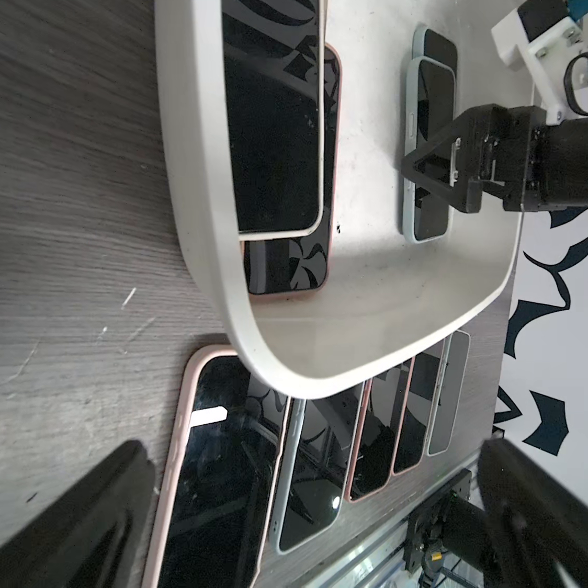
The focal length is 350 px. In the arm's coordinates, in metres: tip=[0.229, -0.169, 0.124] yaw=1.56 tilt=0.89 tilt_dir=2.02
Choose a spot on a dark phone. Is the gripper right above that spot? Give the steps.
Dark phone: at (283, 264)
Spot straight below the gripper: (138, 356)
Offset right in the image ≈ 0.084 m
Offset up in the image ≈ 0.036 m
Image right, in the arm's axes = (cos(yaw), sin(yaw)) = (cos(1.56), sin(1.56)) = (0.011, 1.000)
Image up, in the arm's axes = (-sin(yaw), cos(yaw)) = (-1.000, 0.011)
Move = offset right · image right + offset up · image up = 0.084 · (0.011, 1.000) + 0.036 · (-1.000, 0.011) = (-0.035, 0.084) m
Target = tip + move = (0.229, -0.169) + (-0.035, 0.084) = (0.194, -0.085) m
Length of the move = √((-0.035)² + 0.084²) = 0.091 m
Lined up (within 0.02 m)? 0.091 ≥ 0.02, so no
